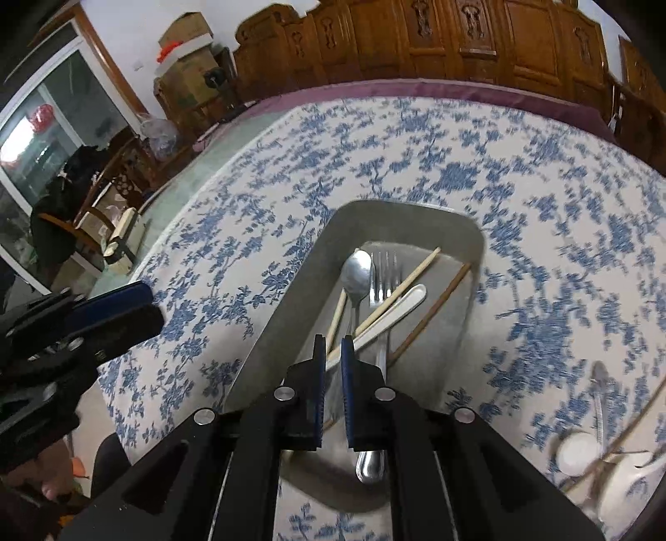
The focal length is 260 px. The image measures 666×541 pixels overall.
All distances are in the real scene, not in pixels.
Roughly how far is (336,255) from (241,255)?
145mm

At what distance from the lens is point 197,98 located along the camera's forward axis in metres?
1.204

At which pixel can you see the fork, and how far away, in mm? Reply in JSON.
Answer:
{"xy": [384, 271], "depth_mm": 220}

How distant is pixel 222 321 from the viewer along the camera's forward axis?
0.260 meters

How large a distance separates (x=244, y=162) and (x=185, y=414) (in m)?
0.473

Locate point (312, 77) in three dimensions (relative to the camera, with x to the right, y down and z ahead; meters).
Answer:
(-0.104, -1.118, 1.078)

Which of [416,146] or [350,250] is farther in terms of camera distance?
[416,146]

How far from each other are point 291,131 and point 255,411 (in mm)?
562

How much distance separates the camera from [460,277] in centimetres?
19.4

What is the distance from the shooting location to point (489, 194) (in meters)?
0.233

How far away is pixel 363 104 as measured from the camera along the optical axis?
18.39 inches

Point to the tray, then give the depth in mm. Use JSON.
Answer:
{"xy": [287, 300], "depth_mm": 183}

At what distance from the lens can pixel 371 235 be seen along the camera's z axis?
23.4 centimetres

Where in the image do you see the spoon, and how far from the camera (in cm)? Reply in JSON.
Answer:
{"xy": [356, 273], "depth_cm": 21.8}

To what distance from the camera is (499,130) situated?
292 millimetres

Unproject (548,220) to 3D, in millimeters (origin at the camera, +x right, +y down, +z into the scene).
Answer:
(227, -63, 191)

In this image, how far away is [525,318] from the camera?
16.0cm

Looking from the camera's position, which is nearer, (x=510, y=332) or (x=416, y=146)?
(x=510, y=332)

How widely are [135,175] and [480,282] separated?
1857 millimetres

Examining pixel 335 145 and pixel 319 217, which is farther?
pixel 335 145
